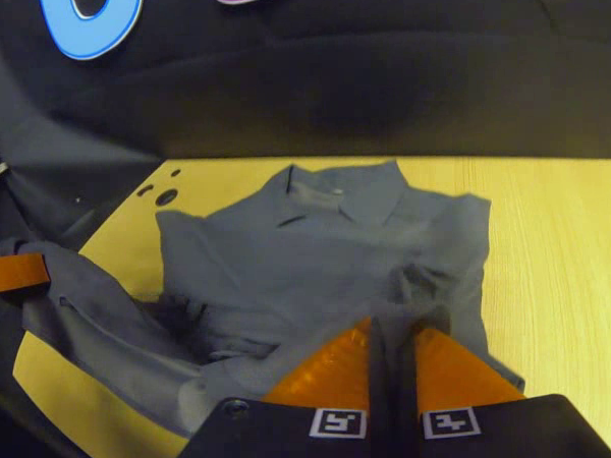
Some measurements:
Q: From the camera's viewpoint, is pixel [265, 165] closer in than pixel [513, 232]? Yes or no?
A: No
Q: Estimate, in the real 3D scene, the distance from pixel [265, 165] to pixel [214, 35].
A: Around 11.1 in
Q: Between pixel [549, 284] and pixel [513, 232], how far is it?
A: Around 3.5 in
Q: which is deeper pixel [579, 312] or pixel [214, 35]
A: Pixel [214, 35]
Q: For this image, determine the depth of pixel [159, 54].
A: Around 15.2 in
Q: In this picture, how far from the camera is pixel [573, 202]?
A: Around 12.1 in
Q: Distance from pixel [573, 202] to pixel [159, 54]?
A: Around 24.8 in
